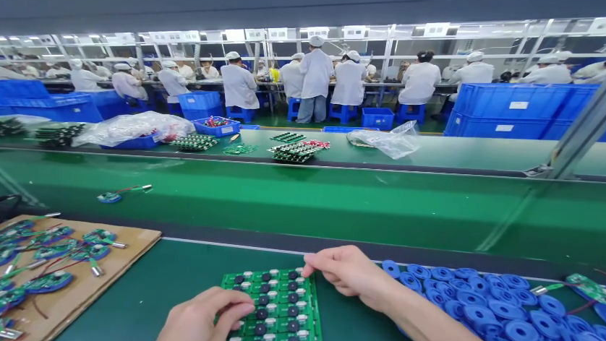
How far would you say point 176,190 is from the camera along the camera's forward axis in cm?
59.5

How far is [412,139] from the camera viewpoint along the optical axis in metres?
0.729

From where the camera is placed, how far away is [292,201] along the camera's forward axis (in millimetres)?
521

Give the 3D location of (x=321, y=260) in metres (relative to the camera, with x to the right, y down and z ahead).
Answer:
(0.024, 0.144, 0.289)

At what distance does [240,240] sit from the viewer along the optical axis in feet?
1.321

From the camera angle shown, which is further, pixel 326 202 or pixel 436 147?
pixel 436 147

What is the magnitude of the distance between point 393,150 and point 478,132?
1.608 meters

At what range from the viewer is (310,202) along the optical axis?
516mm

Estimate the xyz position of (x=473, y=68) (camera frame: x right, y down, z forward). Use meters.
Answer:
(2.110, -1.656, 2.560)

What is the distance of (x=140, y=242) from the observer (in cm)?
40.1

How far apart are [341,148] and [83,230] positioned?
0.715 meters

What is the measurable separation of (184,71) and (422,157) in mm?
5485

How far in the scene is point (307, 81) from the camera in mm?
2945

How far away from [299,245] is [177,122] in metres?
0.875

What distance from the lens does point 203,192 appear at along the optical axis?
0.584 m

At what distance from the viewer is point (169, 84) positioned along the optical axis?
12.237 feet

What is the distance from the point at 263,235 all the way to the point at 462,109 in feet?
7.014

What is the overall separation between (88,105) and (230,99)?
1.622 metres

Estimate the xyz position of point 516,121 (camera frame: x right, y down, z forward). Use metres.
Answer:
(1.681, -0.503, 1.662)
